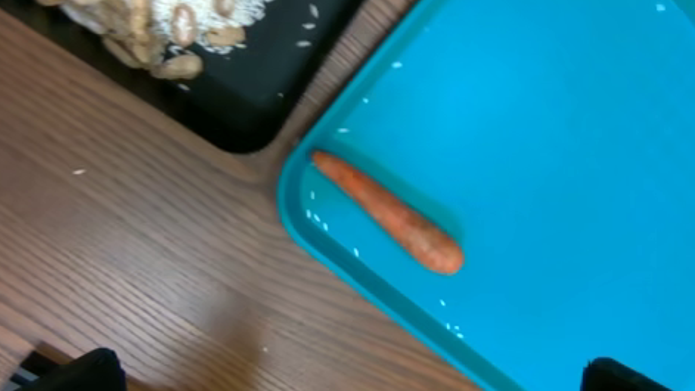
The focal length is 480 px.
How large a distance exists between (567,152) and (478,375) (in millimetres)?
180

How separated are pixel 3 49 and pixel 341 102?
208mm

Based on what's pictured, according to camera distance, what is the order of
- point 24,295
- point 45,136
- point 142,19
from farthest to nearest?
point 24,295 → point 45,136 → point 142,19

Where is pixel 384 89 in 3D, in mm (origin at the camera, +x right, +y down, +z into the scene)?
(24, -69, 315)

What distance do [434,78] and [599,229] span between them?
17.0 cm

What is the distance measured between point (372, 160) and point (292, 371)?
17.5cm

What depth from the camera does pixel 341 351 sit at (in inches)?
14.41

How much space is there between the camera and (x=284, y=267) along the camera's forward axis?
0.345 metres

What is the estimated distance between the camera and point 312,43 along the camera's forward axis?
0.305m

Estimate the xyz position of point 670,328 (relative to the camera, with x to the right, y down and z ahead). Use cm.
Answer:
(26.4, 10.8, 38.1)

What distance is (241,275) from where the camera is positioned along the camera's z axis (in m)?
0.344

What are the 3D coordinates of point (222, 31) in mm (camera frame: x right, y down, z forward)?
(-76, -100, 296)

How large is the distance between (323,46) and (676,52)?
0.241 m

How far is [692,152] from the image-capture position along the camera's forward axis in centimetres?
34.4

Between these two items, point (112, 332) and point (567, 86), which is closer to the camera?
point (567, 86)

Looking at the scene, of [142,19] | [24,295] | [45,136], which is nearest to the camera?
[142,19]

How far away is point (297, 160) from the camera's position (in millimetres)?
309

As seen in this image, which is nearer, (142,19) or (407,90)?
(142,19)

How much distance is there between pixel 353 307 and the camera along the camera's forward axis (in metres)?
0.357

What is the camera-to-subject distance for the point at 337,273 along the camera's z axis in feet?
1.082

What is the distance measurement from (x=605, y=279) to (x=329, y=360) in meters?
0.222

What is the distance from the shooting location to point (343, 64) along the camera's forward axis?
31.2 centimetres
